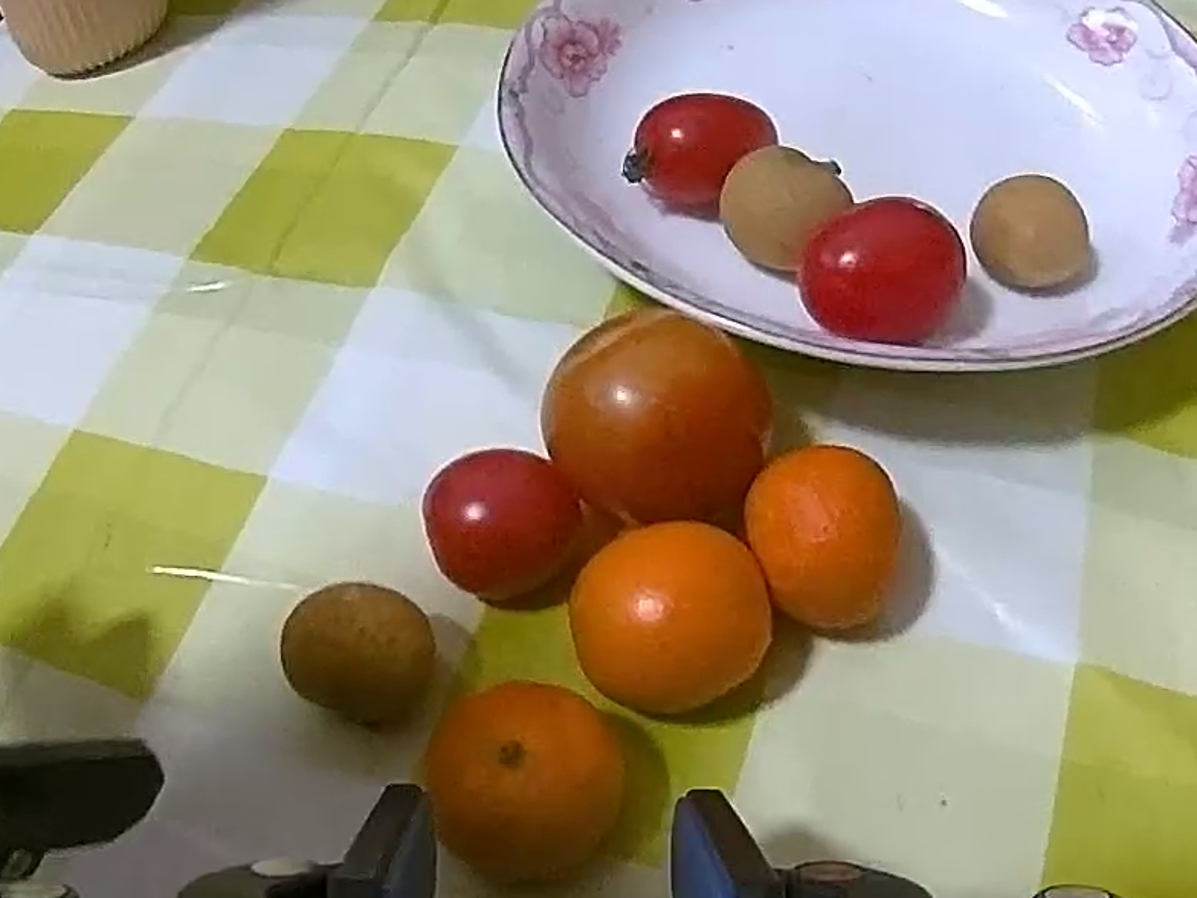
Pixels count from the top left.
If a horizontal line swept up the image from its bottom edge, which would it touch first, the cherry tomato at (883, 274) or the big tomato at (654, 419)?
the big tomato
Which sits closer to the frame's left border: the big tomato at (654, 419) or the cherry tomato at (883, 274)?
the big tomato
